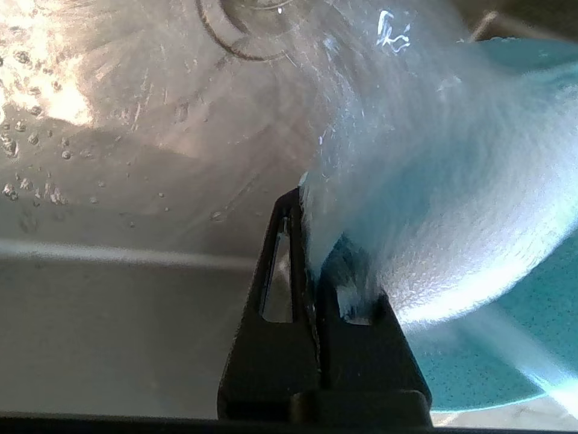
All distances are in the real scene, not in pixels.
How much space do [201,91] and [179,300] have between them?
188 mm

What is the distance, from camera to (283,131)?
1.187ft

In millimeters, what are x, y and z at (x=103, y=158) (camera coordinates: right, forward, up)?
(-135, 277, 42)

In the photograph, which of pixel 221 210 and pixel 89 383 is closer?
pixel 89 383

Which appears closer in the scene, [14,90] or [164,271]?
[14,90]

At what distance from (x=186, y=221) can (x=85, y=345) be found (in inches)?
5.42

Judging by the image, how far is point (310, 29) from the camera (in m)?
0.31

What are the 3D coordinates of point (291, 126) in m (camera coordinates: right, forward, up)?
(0.001, 0.363, 0.083)

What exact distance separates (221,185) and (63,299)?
162 mm

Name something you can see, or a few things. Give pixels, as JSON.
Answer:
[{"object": "bowl", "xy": [543, 326]}]

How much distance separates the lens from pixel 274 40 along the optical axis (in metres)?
0.30

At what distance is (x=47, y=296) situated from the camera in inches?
11.20

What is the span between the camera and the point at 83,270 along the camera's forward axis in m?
0.32

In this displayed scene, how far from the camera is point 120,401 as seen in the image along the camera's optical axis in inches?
10.16

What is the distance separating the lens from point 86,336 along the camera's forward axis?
0.915 ft

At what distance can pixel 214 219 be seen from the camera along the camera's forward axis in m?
0.38

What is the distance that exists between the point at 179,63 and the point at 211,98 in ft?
0.13
